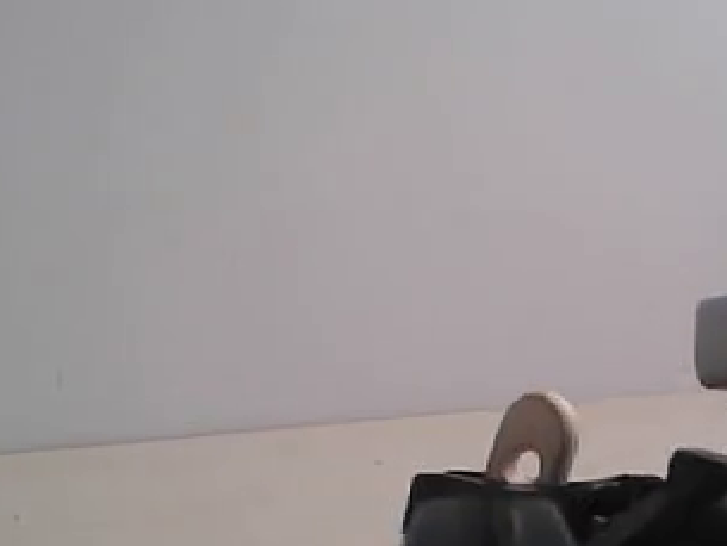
I need to know: is the point at [213, 377] over 200 centimeters from the camera?
Answer:
No
Can you tell how much farther the camera is from the point at [654, 327] than from the point at [377, 160] (centimetres)?
Answer:
16.2 centimeters
Measure the straight-line distance from the point at [213, 377] to the plain wall located at [442, 39]. I need it in centimetres.
Answer:
25.5 centimeters
